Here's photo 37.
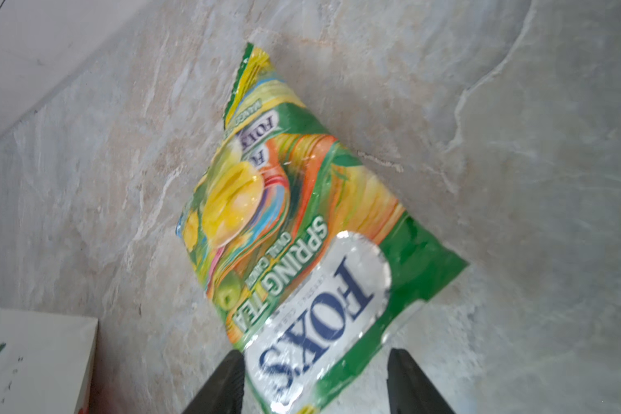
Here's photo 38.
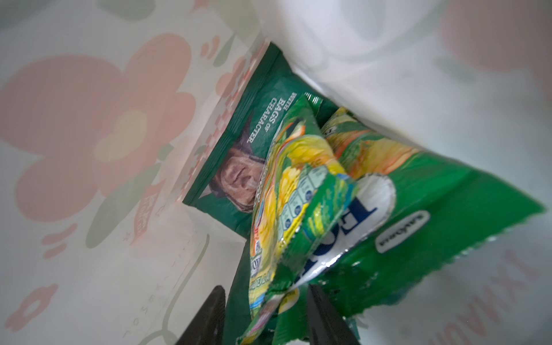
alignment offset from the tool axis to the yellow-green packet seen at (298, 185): Right by 0.016 m and up by 0.048 m.
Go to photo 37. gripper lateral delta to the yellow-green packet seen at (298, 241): Left by 0.006 m.
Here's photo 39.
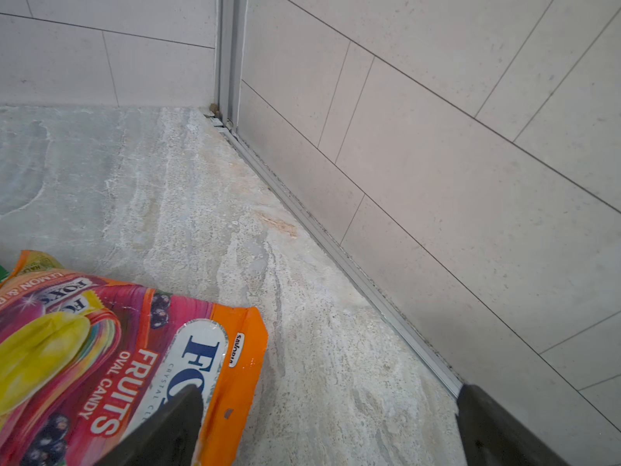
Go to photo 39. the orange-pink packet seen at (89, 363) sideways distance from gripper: Left by 0.134 m.
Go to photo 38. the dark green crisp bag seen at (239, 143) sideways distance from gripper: Left by 0.026 m.
